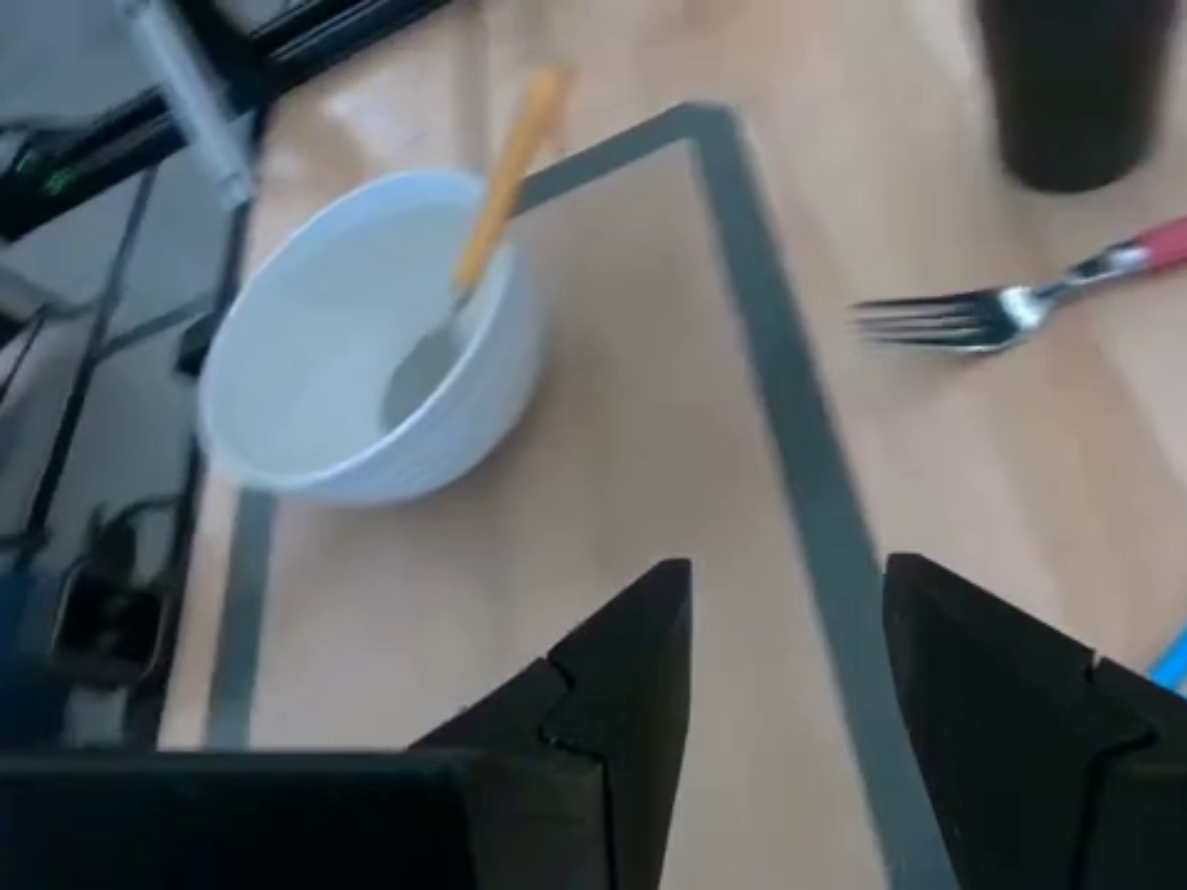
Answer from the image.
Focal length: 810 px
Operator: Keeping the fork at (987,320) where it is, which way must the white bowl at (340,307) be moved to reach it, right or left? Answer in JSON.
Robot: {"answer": "right"}
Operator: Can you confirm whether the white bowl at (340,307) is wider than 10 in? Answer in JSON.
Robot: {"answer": false}
